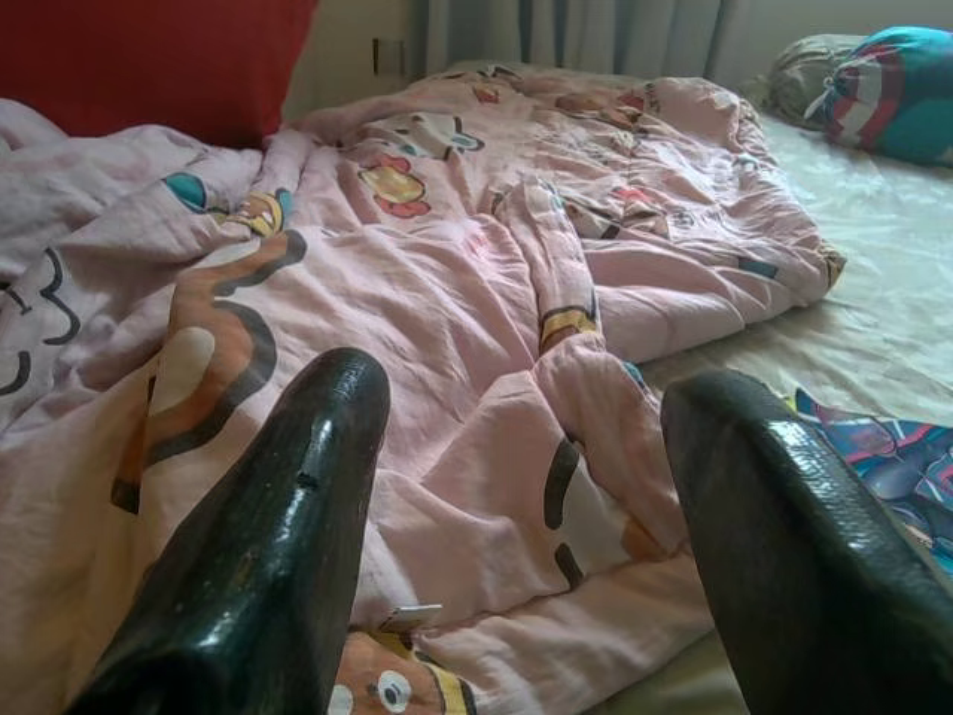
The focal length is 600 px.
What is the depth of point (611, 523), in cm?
26.0
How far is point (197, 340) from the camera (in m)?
0.249
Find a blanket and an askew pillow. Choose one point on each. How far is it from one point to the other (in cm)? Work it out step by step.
Blanket: at (524, 234), depth ≈ 42.4 cm
Askew pillow: at (885, 103), depth ≈ 97.0 cm
Offset across the image ≈ 71.2 cm
Depth offset = 97.0 - 42.4 = 54.6 cm
Distance = √(offset across the image² + depth offset²) = √(71.2² + 54.6²) = 89.7 cm
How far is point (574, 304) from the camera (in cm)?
36.6
